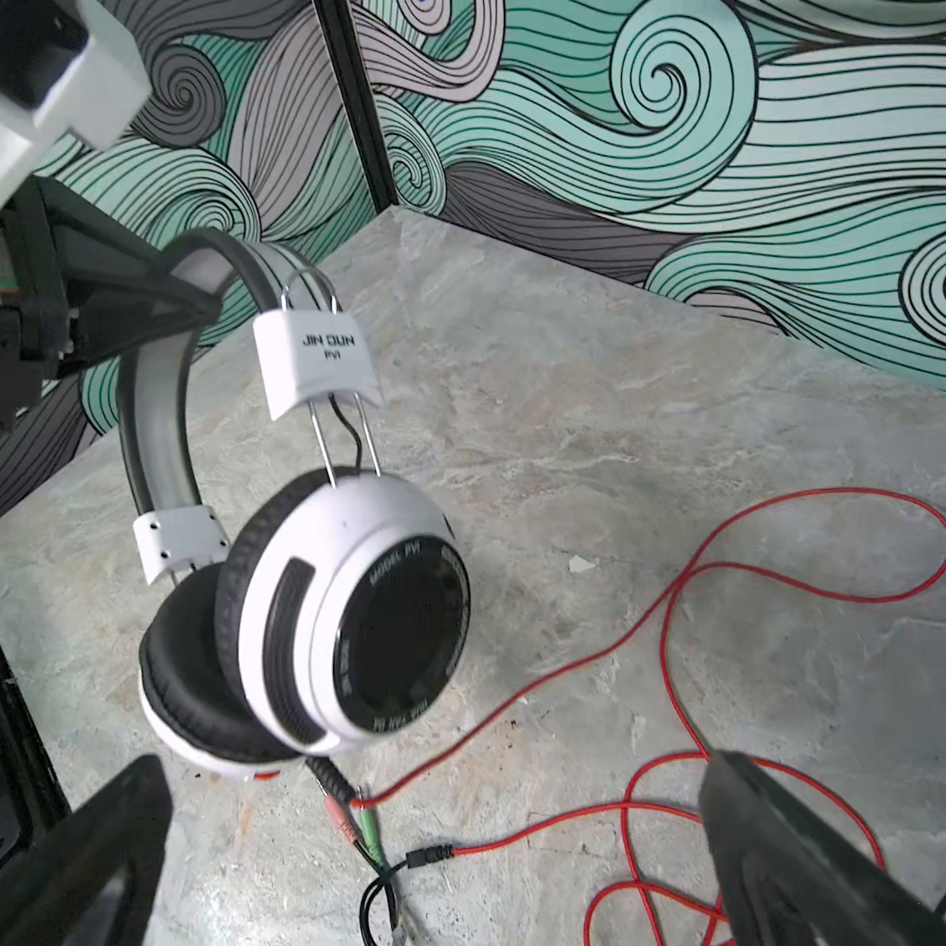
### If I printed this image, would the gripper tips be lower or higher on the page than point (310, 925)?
higher

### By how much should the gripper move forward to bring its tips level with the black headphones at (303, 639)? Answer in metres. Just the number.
0.072

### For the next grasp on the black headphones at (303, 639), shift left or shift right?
left

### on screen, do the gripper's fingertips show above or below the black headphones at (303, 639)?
below

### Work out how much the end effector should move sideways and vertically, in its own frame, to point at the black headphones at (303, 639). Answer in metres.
left by 0.040; down by 0.036

